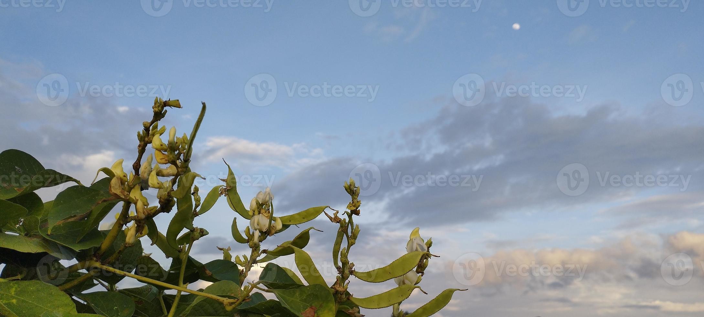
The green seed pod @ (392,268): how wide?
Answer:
Roughly 1.4cm.
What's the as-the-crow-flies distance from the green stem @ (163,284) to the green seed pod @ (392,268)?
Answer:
Looks like 19.8cm.
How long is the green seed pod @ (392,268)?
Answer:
Best guess, 6.4cm.
